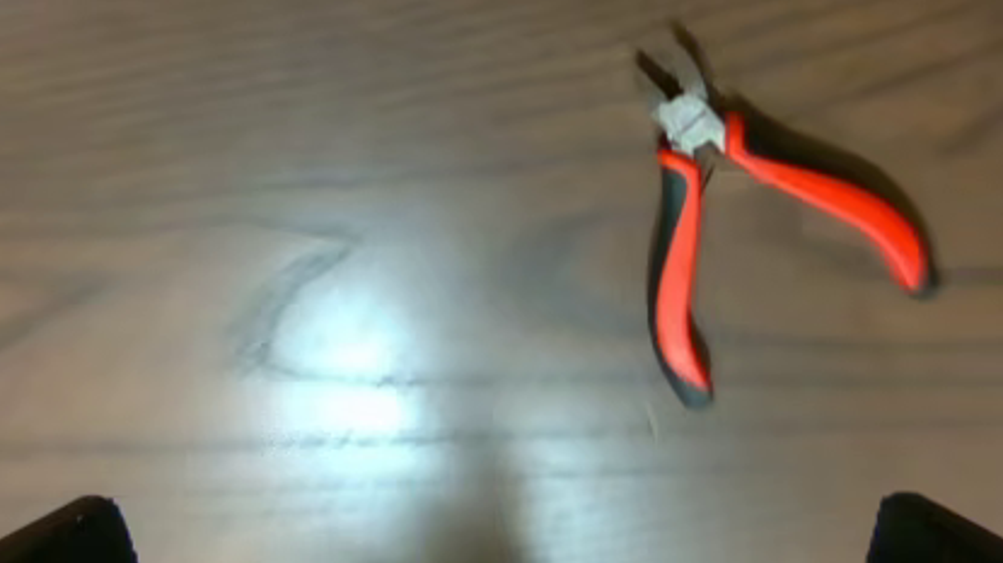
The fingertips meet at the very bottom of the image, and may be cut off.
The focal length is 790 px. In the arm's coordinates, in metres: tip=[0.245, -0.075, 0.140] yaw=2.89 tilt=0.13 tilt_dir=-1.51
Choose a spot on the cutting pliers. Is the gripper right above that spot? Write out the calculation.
Cutting pliers: at (711, 122)
Where the gripper would land: (508, 236)
Error right in the image: about 0.056 m
Error up in the image: about 0.037 m
Image right, in the arm's axes = (cos(yaw), sin(yaw)) = (cos(2.89), sin(2.89)) = (-0.969, 0.249)
Image up, in the arm's axes = (-sin(yaw), cos(yaw)) = (-0.249, -0.969)
Move = error right * image right + error up * image up = 0.056 * (-0.969, 0.249) + 0.037 * (-0.249, -0.969) = (-0.063, -0.022) m
Target = tip + move = (0.245, -0.075) + (-0.063, -0.022) = (0.182, -0.097) m
Length of the move = sqrt((-0.063)^2 + (-0.022)^2) = 0.067 m
Lined up (within 0.02 m)? 0.067 >= 0.02, so no
